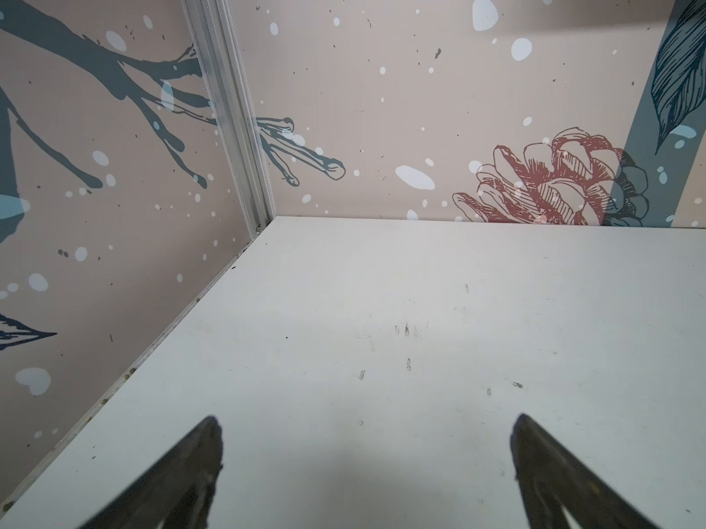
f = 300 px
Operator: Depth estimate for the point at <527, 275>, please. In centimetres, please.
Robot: Approx. 32.8 centimetres.
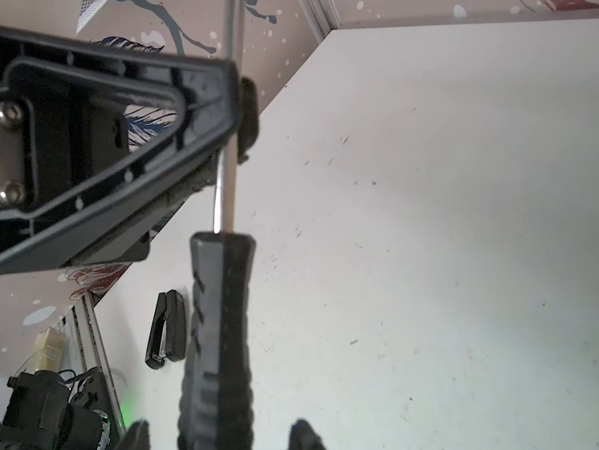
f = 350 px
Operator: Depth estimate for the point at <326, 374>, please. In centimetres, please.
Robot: Approx. 36.5 centimetres.
